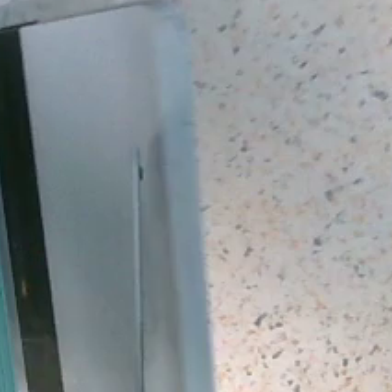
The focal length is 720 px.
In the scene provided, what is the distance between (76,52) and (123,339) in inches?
2.33

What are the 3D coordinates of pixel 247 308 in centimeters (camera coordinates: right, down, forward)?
(1.7, 3.9, 25.2)

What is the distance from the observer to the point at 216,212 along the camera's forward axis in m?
0.241

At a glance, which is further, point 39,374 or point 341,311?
point 341,311

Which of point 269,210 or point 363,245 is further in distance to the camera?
point 363,245

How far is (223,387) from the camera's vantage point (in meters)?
0.249

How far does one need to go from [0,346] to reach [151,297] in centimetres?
3.1

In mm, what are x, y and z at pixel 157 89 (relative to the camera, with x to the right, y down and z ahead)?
(-7, -19, 132)

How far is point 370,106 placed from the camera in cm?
27.7

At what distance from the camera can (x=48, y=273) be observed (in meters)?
0.158

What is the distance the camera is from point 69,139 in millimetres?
147

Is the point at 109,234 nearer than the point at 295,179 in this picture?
Yes

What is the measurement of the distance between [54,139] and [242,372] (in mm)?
135

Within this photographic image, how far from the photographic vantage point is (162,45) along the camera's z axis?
0.432 feet

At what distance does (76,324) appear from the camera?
0.156 meters

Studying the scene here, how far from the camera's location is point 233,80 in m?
0.240

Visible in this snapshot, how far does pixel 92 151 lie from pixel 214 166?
0.324 ft

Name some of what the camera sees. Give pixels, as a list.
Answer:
- clear box (170, 41)
